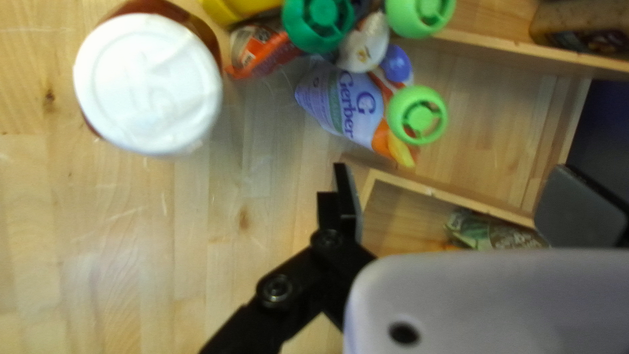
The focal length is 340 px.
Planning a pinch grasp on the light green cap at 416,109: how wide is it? 3.3 cm.
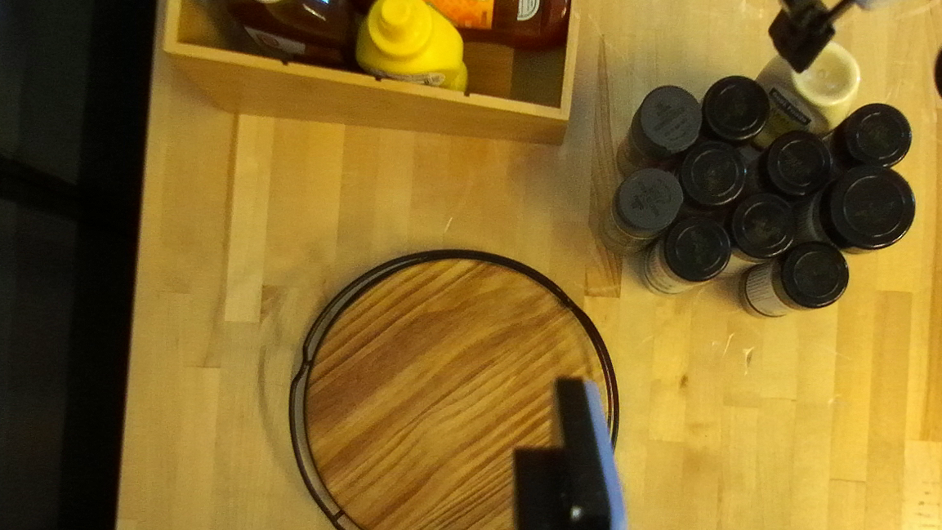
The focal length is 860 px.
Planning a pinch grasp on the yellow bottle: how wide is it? 7.1 cm.
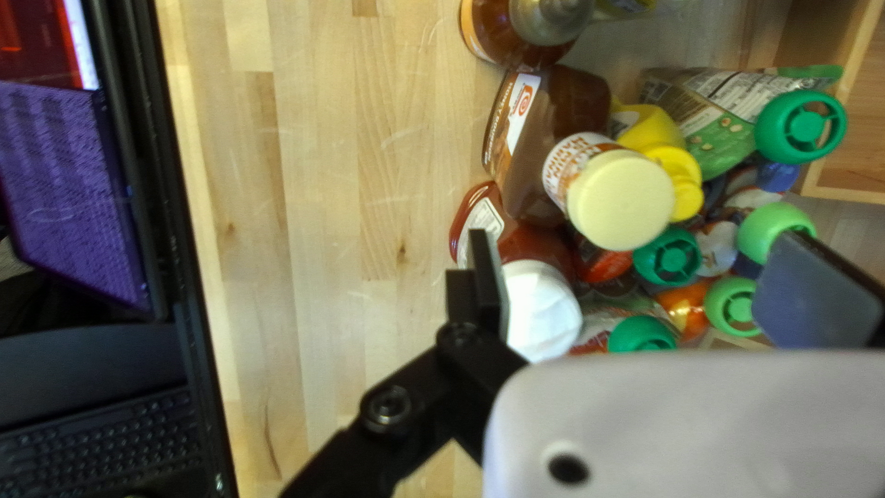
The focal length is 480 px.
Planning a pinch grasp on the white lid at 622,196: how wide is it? 3.5 cm.
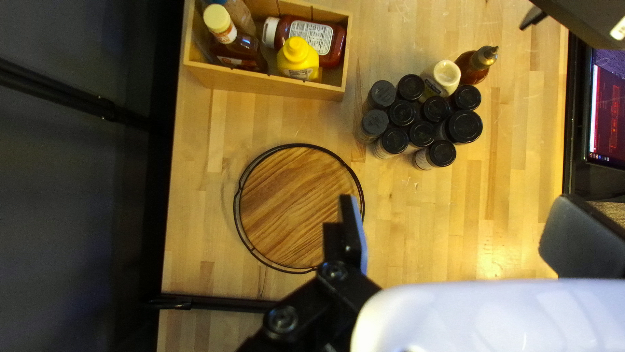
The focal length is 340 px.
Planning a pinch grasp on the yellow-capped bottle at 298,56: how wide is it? 7.1 cm.
